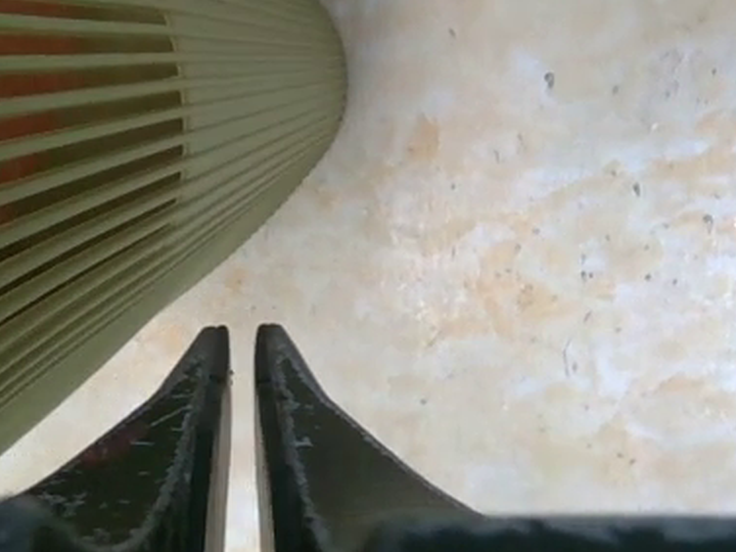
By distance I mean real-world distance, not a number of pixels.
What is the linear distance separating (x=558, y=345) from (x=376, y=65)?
145 mm

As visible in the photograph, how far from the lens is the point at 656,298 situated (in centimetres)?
36.7

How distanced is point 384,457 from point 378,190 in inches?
11.73

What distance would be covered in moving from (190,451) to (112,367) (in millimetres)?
366

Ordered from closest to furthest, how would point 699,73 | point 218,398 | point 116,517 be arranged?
point 116,517, point 218,398, point 699,73

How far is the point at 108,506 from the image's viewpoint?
7.2 centimetres

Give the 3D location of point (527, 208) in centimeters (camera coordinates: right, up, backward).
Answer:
(6.7, 2.9, -37.0)

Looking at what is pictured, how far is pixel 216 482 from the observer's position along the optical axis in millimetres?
80

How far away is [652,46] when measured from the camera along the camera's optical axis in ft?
1.126

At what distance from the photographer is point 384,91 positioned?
370 mm

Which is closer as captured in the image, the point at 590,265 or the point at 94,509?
the point at 94,509

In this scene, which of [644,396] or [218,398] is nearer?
[218,398]

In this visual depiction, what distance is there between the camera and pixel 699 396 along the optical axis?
374 millimetres

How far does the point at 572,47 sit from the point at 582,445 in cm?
17.2

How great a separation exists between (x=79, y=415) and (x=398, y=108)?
23.9 cm

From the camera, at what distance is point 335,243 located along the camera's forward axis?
393 mm

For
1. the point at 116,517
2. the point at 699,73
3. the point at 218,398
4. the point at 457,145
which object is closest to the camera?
the point at 116,517

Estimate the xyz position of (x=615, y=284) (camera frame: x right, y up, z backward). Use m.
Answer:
(0.102, -0.003, -0.370)

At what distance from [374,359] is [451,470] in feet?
0.206

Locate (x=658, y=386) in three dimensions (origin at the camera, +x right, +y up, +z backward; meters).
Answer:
(0.121, -0.046, -0.377)

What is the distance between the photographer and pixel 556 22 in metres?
0.348

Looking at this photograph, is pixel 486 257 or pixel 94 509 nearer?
pixel 94 509

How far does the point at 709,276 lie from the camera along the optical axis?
1.183 ft
